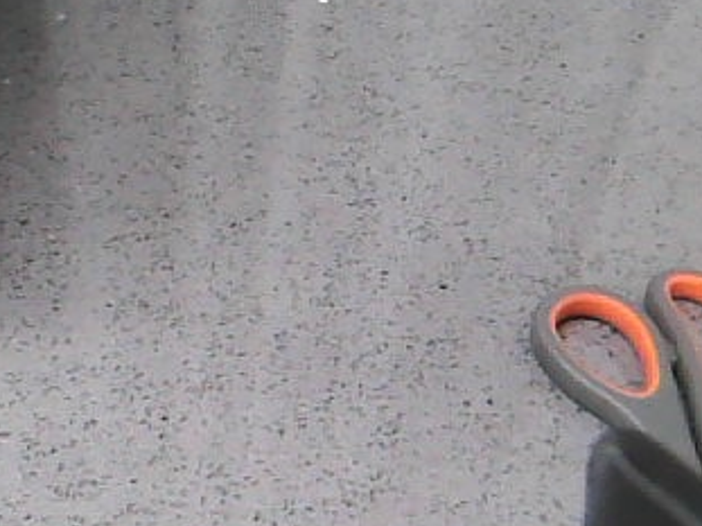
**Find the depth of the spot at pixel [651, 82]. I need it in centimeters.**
It's about 48.6 centimeters away.

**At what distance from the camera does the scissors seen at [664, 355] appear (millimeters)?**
359 millimeters or so.

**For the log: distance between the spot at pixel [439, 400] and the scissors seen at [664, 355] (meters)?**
Roughly 0.073 meters.

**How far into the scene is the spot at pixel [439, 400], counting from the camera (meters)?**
0.349 meters or so.

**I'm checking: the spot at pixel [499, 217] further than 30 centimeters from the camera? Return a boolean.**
true

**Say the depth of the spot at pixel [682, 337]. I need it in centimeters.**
36.7 centimeters or so.

